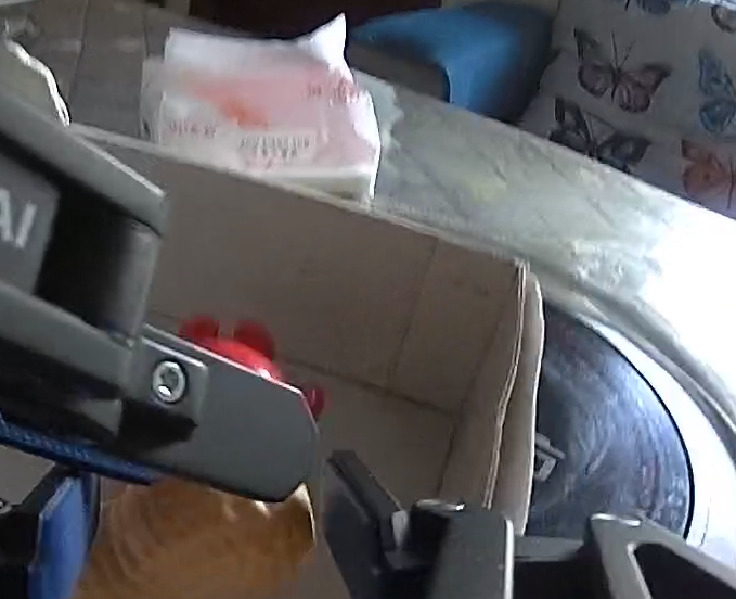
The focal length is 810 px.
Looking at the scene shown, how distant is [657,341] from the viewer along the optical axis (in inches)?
15.14

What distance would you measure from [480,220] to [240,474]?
36.1 centimetres

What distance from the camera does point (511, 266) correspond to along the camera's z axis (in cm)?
26.2

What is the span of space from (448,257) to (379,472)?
0.074 meters

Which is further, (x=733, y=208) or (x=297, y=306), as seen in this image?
(x=733, y=208)

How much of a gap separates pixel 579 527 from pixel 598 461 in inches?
1.56

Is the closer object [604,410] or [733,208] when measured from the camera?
[604,410]

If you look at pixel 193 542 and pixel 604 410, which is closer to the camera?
pixel 193 542

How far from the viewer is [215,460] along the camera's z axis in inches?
4.20

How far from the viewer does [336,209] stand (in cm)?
27.1

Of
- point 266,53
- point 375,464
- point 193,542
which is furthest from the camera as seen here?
point 266,53

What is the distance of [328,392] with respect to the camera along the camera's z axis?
29.2 cm

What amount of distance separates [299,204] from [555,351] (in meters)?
0.150

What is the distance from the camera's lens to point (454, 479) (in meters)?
0.251

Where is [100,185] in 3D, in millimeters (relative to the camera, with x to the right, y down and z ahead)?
(-21, -9, 61)

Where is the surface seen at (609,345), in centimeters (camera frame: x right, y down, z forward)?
(11.7, 2.2, 37.4)

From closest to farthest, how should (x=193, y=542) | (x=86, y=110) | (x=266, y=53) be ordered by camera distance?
(x=193, y=542) → (x=266, y=53) → (x=86, y=110)

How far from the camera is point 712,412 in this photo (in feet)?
1.121

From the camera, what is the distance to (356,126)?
0.418 m

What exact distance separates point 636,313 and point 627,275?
4.0 cm

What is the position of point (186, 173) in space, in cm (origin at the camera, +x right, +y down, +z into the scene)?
(-6.4, -4.5, 27.8)

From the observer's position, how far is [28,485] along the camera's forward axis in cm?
22.1

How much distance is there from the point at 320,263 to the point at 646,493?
0.499 feet
